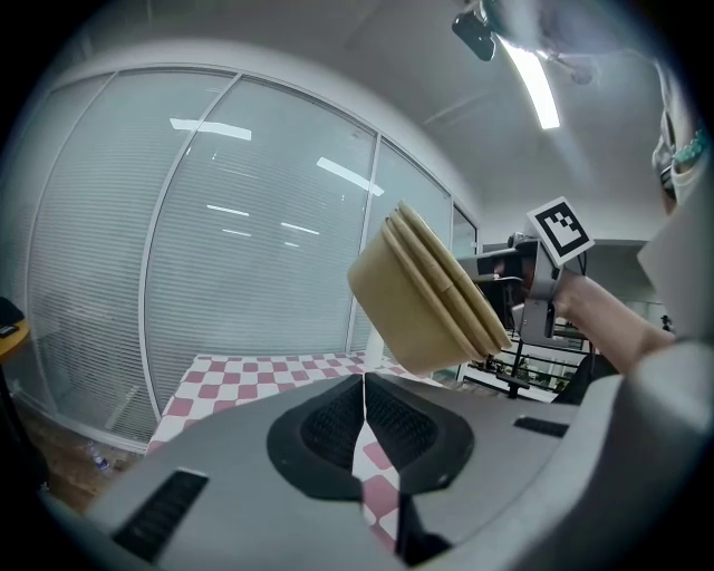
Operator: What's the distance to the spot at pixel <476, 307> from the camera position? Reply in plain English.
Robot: It's 7.2 cm away.
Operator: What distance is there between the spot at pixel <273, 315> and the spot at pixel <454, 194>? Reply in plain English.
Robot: Approximately 217.2 cm.
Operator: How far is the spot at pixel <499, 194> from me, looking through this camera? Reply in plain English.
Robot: Looks like 205.6 cm.
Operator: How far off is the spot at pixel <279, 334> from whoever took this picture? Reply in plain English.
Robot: Approximately 79.2 cm.
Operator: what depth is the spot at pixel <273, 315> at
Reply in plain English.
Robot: Maybe 77.5 cm.
